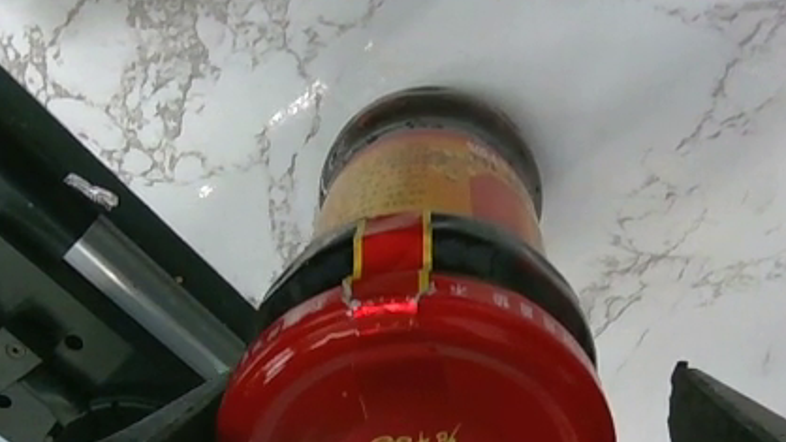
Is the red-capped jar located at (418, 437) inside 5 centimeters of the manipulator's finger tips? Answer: Yes.
